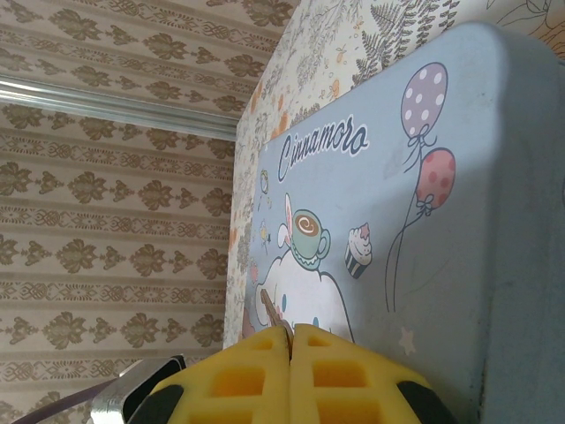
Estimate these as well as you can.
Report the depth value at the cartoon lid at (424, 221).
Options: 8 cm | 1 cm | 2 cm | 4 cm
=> 8 cm
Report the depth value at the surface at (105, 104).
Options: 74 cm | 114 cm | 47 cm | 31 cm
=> 74 cm
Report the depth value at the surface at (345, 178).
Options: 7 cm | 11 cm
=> 11 cm
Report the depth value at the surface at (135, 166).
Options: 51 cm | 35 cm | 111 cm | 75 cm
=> 75 cm
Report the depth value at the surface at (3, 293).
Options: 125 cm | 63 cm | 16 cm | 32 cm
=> 63 cm
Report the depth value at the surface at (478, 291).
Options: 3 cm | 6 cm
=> 6 cm
